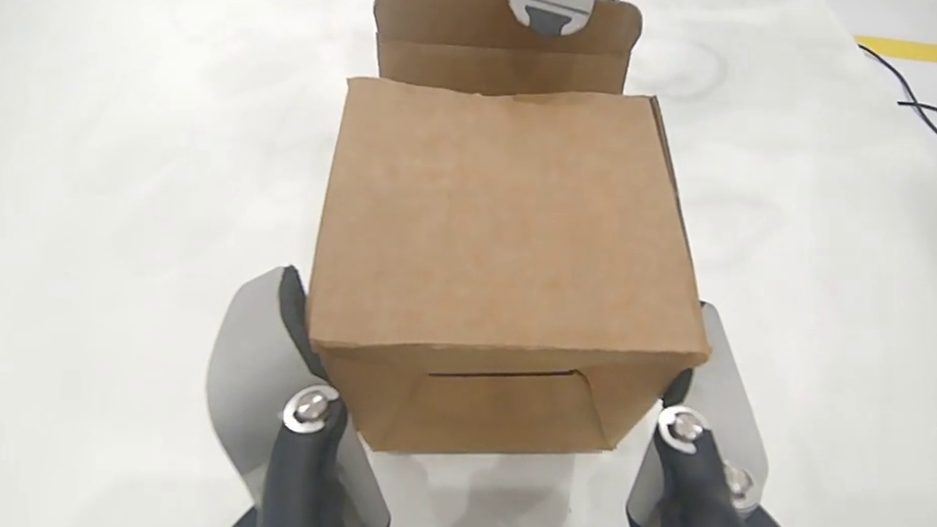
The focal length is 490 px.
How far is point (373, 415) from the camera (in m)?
0.12
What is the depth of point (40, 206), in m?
0.20
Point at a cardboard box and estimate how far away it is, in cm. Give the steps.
Position in the image: (505, 240)
Edges: (322, 218), (680, 218)
Size in pixels = 680 − 322 = 358 px
Real size ≈ 8.1 cm
Distance from the camera = focal length × real size / size in pixels = 490 × 8.1 / 358 = 11.1 cm
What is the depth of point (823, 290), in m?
0.21
